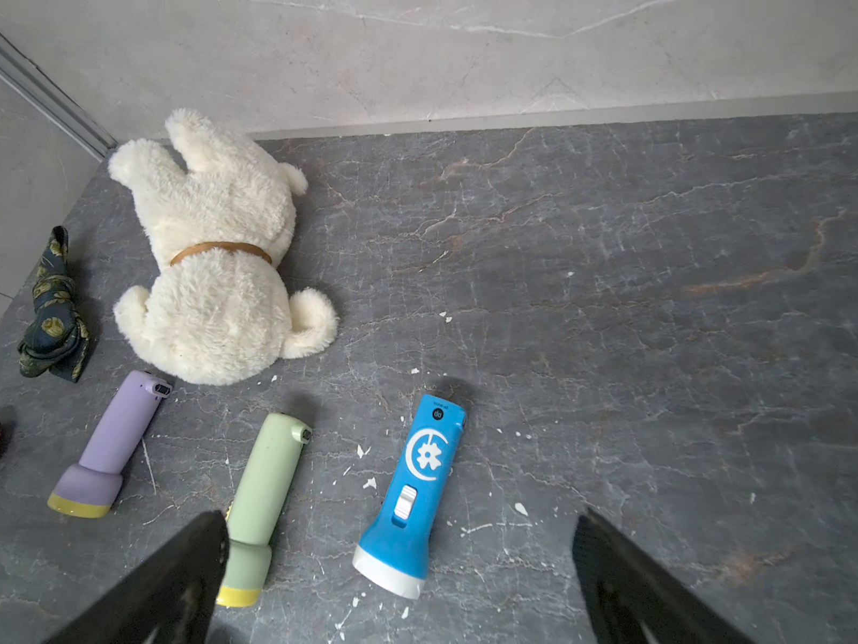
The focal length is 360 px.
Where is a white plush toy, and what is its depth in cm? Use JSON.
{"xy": [214, 323], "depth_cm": 27.5}
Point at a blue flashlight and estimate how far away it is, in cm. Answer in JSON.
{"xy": [392, 551], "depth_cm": 22.0}
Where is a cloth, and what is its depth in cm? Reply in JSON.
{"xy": [56, 338], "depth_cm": 41.0}
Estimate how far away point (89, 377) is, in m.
0.411
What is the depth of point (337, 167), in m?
0.427
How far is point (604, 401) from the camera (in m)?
0.257
